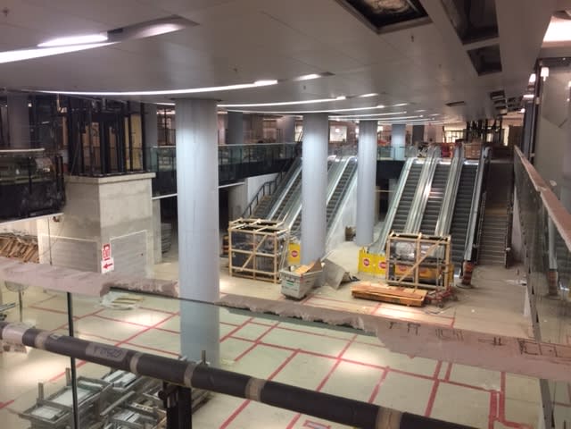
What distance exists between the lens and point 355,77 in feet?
24.5

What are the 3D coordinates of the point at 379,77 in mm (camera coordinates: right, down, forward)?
(1472, -2142, 7641)

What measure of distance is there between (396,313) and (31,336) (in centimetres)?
1309

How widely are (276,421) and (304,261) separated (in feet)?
31.5

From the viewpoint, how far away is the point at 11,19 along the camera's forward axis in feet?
11.4

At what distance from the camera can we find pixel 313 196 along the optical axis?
1756cm

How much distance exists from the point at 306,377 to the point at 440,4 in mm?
7994

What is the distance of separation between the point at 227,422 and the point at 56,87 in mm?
6528

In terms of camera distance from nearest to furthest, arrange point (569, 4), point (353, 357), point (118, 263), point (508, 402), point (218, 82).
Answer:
point (569, 4) < point (218, 82) < point (508, 402) < point (353, 357) < point (118, 263)

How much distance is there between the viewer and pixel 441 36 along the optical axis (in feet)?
16.2

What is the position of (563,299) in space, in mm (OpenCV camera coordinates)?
(1893, 580, 3328)

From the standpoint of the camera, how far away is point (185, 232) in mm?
10141

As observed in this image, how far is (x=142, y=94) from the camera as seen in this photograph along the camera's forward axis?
9867 mm

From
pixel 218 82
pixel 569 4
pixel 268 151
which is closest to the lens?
pixel 569 4

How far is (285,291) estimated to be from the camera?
50.6 feet

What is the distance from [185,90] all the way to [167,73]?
2.19 metres

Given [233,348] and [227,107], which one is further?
[227,107]

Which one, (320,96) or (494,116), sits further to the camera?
(494,116)

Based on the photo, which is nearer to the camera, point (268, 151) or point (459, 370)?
point (459, 370)

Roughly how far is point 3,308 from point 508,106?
20.3 meters

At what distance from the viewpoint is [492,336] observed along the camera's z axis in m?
1.55

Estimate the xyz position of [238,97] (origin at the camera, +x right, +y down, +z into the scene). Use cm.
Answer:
(-102, -254, 1066)

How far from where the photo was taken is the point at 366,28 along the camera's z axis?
4297 millimetres
